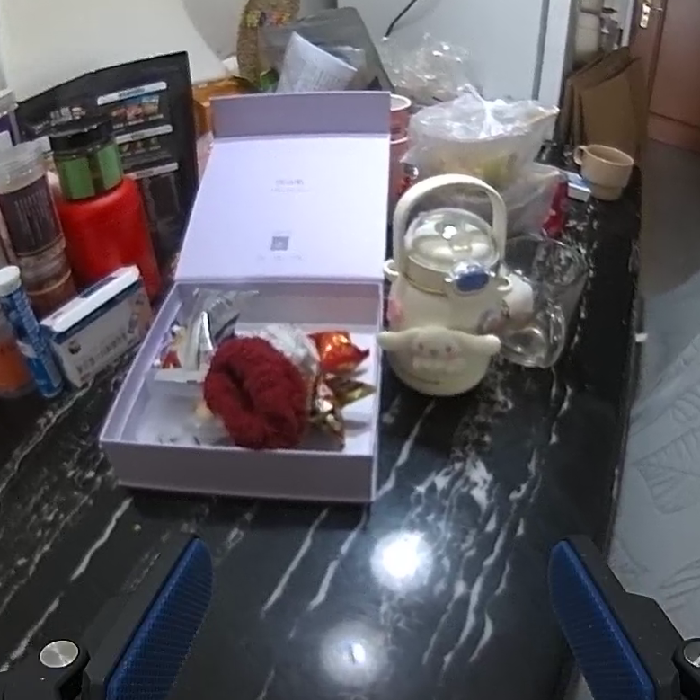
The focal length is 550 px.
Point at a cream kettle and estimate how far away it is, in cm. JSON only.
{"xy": [439, 341], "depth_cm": 44.0}
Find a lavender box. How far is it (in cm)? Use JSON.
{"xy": [290, 212], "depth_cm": 57.9}
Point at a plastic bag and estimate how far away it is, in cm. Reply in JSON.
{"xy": [465, 135], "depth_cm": 57.2}
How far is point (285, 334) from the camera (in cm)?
50.5
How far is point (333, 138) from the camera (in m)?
0.622
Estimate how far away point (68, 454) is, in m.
0.460
